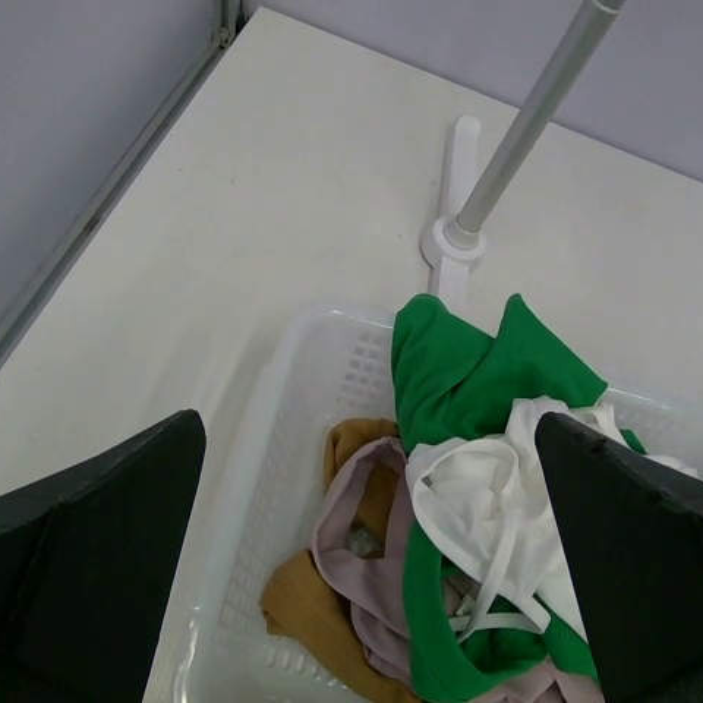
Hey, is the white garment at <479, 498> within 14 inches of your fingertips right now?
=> Yep
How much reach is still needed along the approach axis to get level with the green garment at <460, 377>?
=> Approximately 5.6 inches
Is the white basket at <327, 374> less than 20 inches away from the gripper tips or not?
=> Yep
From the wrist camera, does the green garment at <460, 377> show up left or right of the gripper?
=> Right
